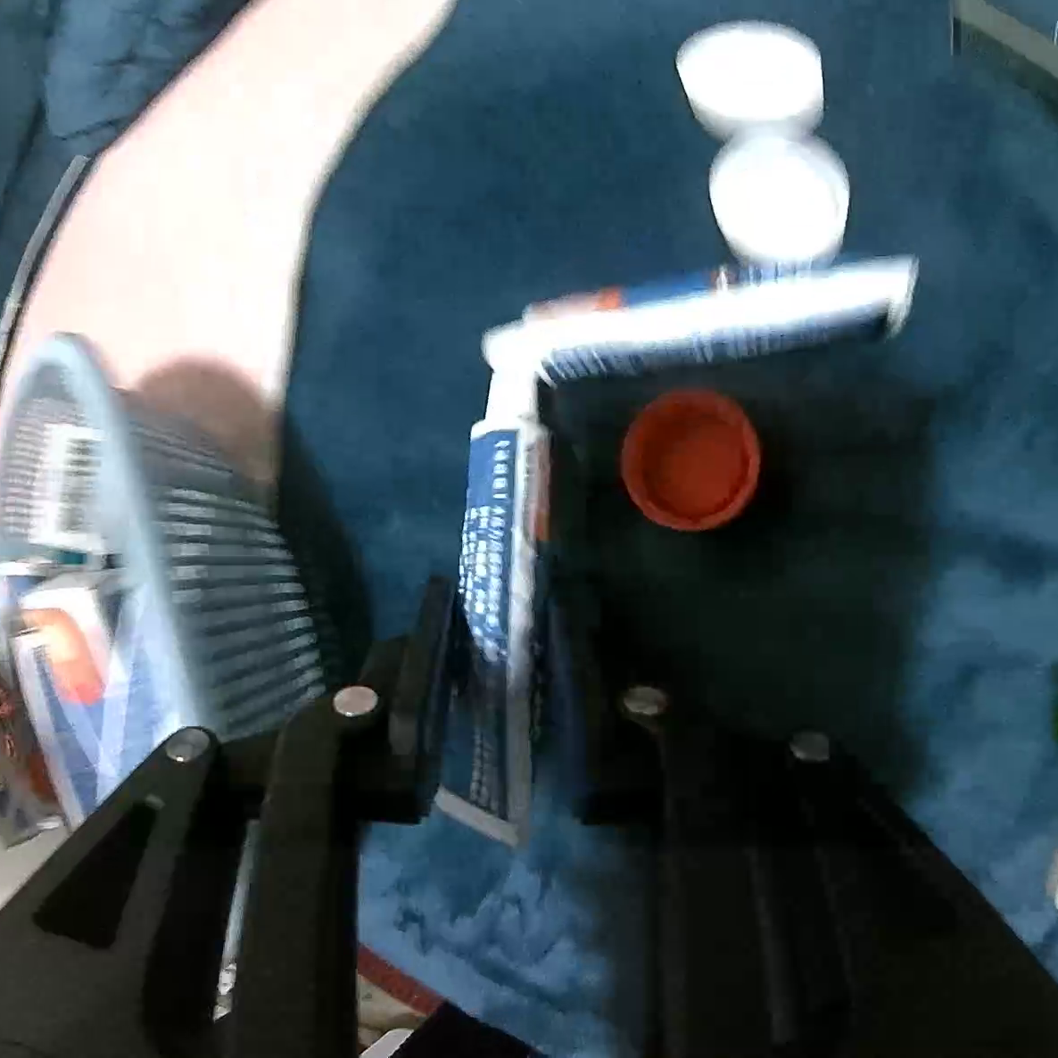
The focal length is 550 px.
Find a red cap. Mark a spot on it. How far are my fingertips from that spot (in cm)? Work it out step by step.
Where the fingertips would meet: pixel (498, 629), depth: about 12.9 cm
Red cap: pixel (690, 460), depth: about 10.6 cm
Forward = object depth - fingertip depth = 10.6 - 12.9 = -2.3 cm
Right of the fingertips: about 3.9 cm
Down from the fingertips: about -4.0 cm
Straight-line distance = sqrt(forward^2 + right^2 + down^2) = sqrt((-2.3)^2 + 3.9^2 + (-4.0)^2) = 6.0 cm
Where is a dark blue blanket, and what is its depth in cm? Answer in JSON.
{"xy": [947, 567], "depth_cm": 8.2}
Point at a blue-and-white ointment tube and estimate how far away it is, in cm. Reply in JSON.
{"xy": [496, 577], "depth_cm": 10.2}
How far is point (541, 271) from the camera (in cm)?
13.4
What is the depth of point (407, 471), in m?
0.150
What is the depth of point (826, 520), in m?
0.097
